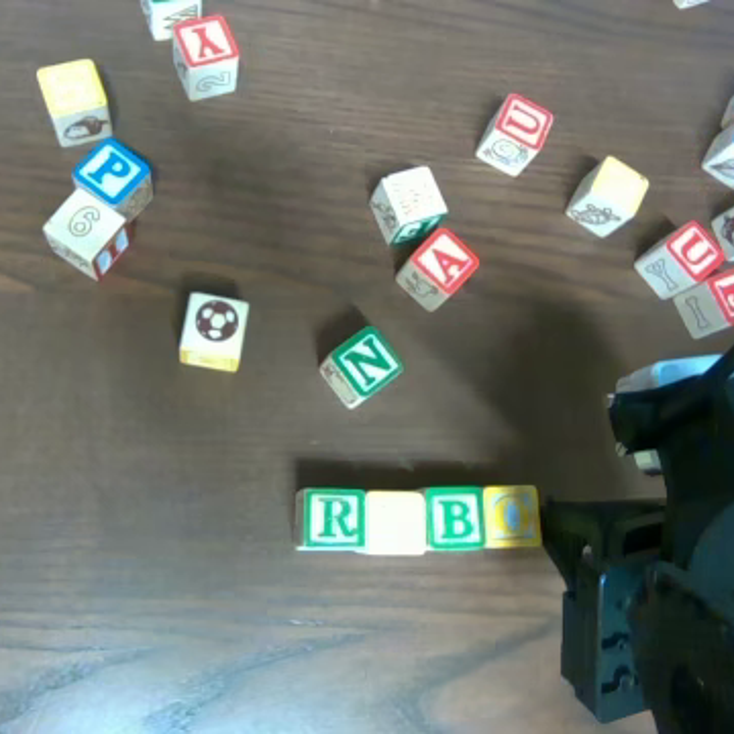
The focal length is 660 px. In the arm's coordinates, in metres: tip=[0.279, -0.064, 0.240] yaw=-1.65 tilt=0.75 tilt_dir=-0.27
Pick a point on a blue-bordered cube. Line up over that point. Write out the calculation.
Blue-bordered cube: at (111, 174)
Spot straight below the gripper: (212, 567)
Gap right in the picture: about -0.063 m
Gap up in the picture: about 0.193 m
Picture right, in the arm's axes = (cos(yaw), sin(yaw)) = (cos(-1.65), sin(-1.65)) = (-0.079, -0.997)
Picture up, in the arm's axes = (-sin(yaw), cos(yaw)) = (0.997, -0.079)
Move = gap right * picture right + gap up * picture up = -0.063 * (-0.079, -0.997) + 0.193 * (0.997, -0.079) = (0.197, 0.048) m
Target = tip + move = (0.279, -0.064) + (0.197, 0.048) = (0.476, -0.016) m
Length of the move = sqrt(0.197^2 + 0.048^2) = 0.203 m
Lined up to begin with (within 0.02 m)? 0.203 >= 0.02, so no
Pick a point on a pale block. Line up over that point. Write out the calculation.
Pale block: at (206, 54)
Spot straight below the gripper: (212, 567)
Gap right in the picture: about -0.019 m
Gap up in the picture: about 0.272 m
Picture right, in the arm's axes = (cos(yaw), sin(yaw)) = (cos(-1.65), sin(-1.65)) = (-0.079, -0.997)
Picture up, in the arm's axes = (-sin(yaw), cos(yaw)) = (0.997, -0.079)
Move = gap right * picture right + gap up * picture up = -0.019 * (-0.079, -0.997) + 0.272 * (0.997, -0.079) = (0.273, -0.003) m
Target = tip + move = (0.279, -0.064) + (0.273, -0.003) = (0.552, -0.067) m
Length of the move = sqrt(0.273^2 + (-0.003)^2) = 0.273 m
Lined up to begin with (within 0.02 m)? 0.273 >= 0.02, so no
